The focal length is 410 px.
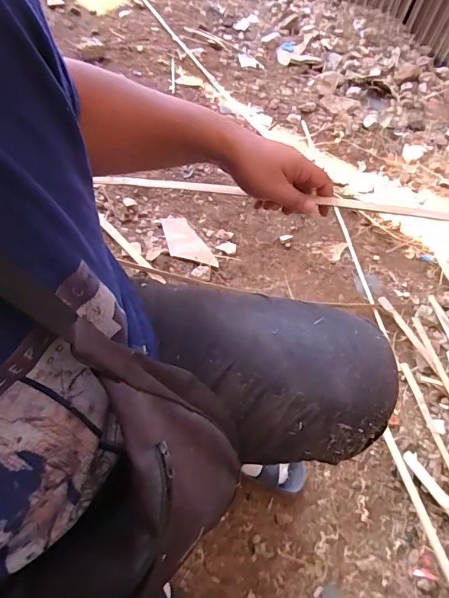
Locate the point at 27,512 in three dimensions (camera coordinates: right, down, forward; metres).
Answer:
(-0.141, 0.153, 0.289)

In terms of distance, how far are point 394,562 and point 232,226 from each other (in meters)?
0.797

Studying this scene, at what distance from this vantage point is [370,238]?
3.622 ft

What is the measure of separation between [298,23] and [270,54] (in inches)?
8.07

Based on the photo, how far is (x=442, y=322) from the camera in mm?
958

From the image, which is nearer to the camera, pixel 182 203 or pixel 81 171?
pixel 81 171

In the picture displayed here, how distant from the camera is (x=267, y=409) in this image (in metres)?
0.416

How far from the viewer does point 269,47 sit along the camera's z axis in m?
1.513

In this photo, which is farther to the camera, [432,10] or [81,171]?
[432,10]

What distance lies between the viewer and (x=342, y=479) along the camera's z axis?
77.9cm

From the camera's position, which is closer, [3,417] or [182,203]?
[3,417]

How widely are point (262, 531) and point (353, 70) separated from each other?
146.6cm

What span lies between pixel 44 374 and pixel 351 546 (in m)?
0.684

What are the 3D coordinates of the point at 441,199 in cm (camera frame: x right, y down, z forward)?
(61.7, -28.4, 115.2)

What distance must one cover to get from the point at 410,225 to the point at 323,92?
0.602 m

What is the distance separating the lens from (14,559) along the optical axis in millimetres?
288

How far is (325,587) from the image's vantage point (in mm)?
684

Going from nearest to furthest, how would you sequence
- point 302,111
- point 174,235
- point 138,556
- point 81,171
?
point 138,556 → point 81,171 → point 174,235 → point 302,111

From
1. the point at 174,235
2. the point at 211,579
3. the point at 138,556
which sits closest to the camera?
the point at 138,556

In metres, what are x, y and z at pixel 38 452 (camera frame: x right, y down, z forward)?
(-0.133, 0.110, 0.290)

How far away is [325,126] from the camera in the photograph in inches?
52.17

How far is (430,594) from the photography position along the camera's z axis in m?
0.692

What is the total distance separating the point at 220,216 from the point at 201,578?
2.624 ft
